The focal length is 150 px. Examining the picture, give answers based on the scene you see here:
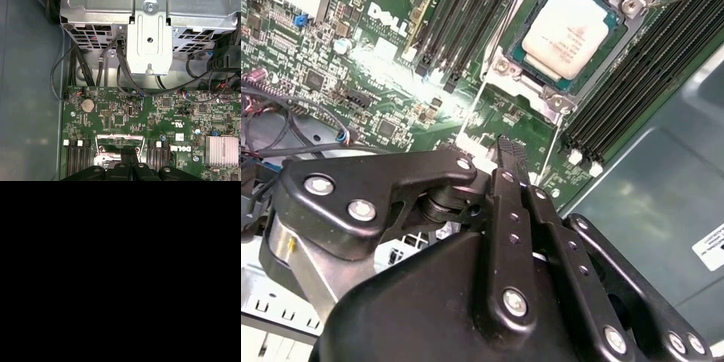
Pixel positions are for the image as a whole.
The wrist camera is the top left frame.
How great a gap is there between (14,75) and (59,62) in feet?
0.28

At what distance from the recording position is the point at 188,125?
23.5cm

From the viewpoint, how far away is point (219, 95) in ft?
0.77

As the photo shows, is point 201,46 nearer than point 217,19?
No

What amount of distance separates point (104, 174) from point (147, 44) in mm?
126

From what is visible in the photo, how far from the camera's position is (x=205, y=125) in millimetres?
235

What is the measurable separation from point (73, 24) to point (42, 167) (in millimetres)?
174

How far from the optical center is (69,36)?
0.24m

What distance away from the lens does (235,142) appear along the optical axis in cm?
22.5

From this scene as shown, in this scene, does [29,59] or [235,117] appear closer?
[29,59]

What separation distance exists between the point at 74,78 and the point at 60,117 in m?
0.07

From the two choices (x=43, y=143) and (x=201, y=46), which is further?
(x=201, y=46)

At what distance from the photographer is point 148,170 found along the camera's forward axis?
10.0cm

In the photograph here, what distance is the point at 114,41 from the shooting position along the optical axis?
0.21 meters

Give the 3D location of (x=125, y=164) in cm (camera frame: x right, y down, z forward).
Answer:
(0.4, 5.3, 10.8)

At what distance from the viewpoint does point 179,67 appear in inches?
9.95

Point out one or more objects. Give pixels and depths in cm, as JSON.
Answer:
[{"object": "heat sink", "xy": [222, 150], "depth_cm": 22.5}]

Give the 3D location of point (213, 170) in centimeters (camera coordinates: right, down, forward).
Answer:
(14.5, 12.1, 22.9)
